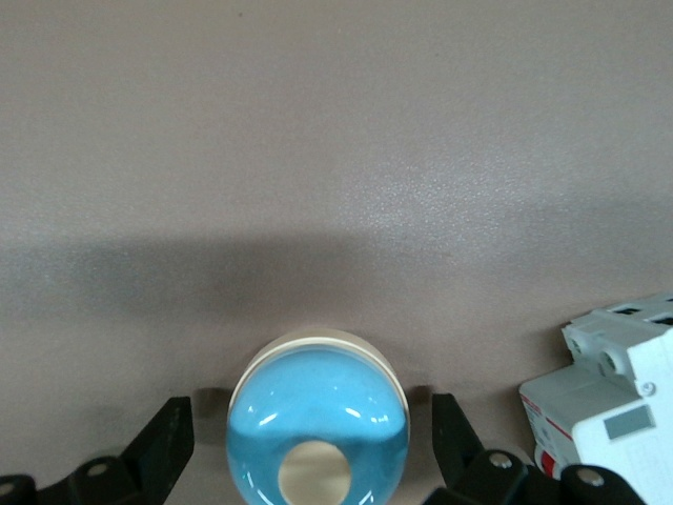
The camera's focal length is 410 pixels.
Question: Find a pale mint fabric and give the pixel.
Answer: I can't tell, because I don't see any pale mint fabric.

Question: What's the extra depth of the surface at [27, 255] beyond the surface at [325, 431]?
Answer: 33 millimetres

